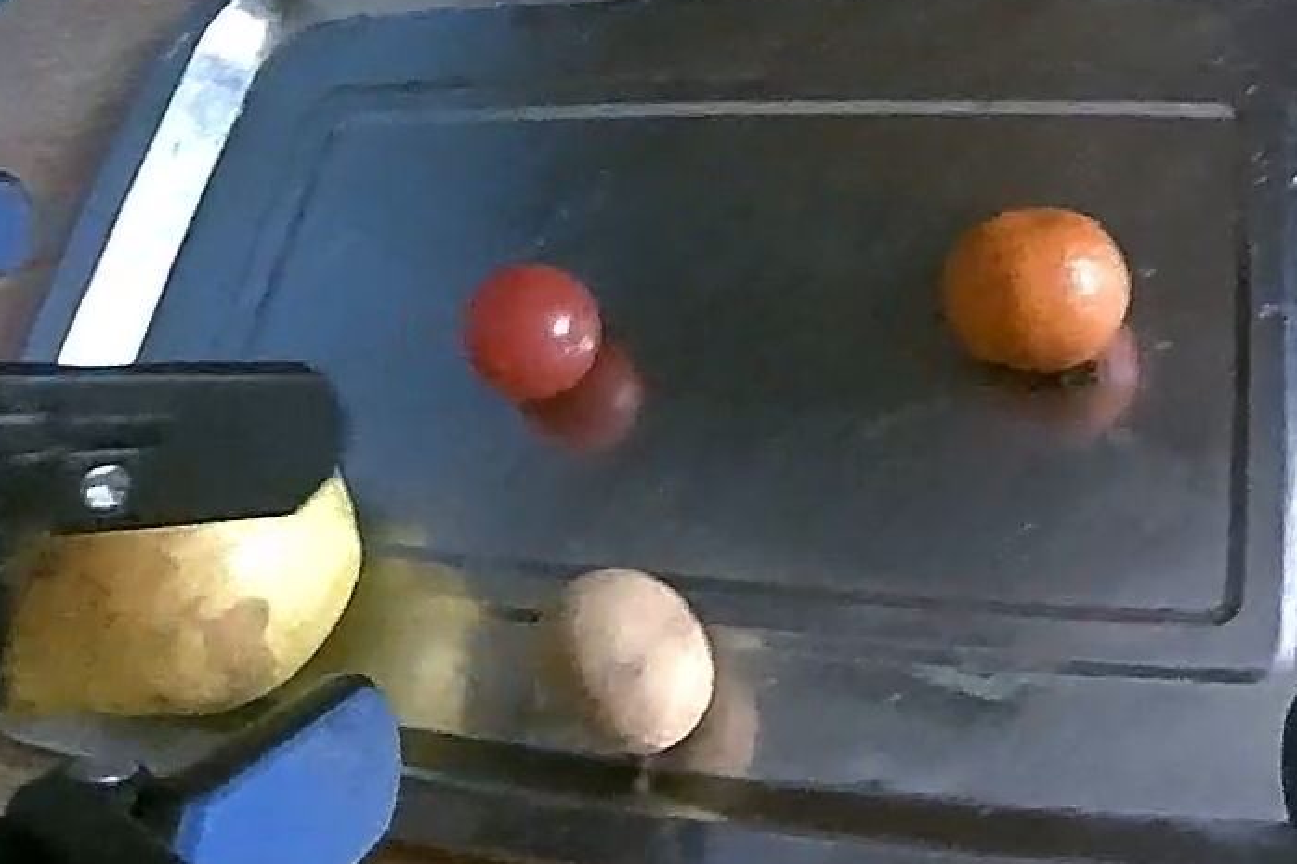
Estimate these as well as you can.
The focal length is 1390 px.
(1) A vertical line starts at the photo's centre and slides sideways. To cross the big yellow fruit at (194,606) before reaching a side edge, which way should it slide, right or left?
Solution: Left
(2) Which horizontal direction in the camera image points from the small tan fruit at (640,656) toward the big yellow fruit at (194,606): right or left?
Solution: Left
